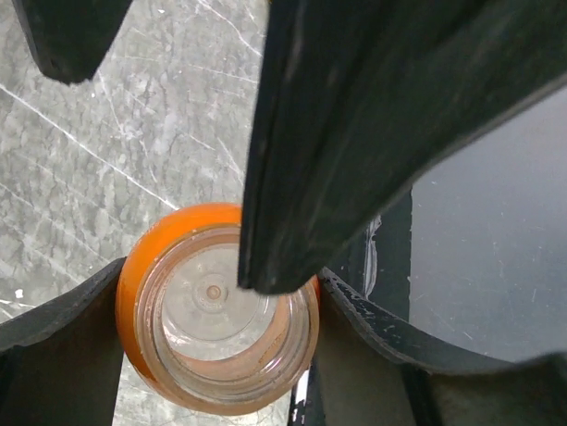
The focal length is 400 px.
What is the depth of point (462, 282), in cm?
45.9
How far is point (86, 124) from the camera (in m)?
0.390
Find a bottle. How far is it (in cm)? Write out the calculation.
Position in the image: (218, 340)
Endpoints: (137, 243), (292, 387)
Apparent size = √((292 - 137)² + (387 - 243)²) = 212 px
True size ≈ 6.5 cm
Depth = focal length · true size / apparent size = 400 · 6.5 / 212 = 12.3 cm
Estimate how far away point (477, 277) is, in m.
0.466
